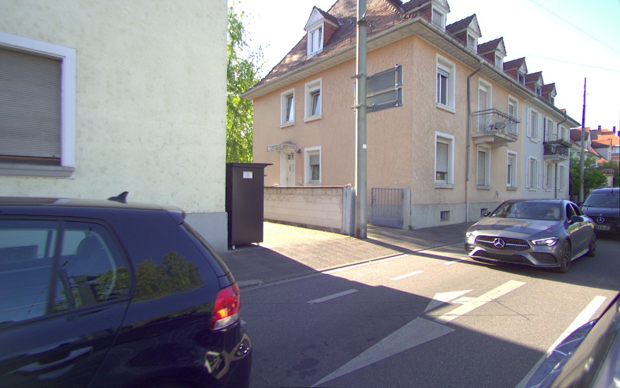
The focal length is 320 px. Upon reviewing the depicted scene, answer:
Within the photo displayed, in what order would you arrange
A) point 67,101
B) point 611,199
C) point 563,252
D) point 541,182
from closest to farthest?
point 67,101, point 563,252, point 611,199, point 541,182

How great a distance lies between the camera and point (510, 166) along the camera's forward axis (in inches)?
741

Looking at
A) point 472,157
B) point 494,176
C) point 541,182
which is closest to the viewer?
point 472,157

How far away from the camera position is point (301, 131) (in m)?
17.1

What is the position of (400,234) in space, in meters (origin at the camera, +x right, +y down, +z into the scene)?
(3.13, 1.40, 10.64)

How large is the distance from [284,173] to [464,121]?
9552 millimetres

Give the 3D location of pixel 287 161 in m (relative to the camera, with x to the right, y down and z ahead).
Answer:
(-1.09, -1.63, 18.63)

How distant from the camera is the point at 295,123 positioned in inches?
692

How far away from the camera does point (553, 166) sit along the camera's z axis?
81.8 feet

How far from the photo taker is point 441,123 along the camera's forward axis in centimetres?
1346

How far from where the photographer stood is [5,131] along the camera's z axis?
5.00m

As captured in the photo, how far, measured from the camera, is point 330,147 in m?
15.5

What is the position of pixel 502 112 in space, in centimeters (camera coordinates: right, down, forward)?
(1091, -415, 1779)

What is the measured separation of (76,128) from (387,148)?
10.4m

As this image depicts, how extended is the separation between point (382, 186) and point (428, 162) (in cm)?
199

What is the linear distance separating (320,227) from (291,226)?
119 cm

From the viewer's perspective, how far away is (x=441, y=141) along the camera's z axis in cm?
1387

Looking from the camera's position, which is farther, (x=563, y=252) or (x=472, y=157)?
(x=472, y=157)

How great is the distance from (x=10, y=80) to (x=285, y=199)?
8.64m

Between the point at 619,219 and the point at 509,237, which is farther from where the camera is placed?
the point at 619,219

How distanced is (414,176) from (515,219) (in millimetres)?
5494

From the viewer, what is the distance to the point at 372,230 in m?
11.0

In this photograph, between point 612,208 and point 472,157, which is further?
point 472,157
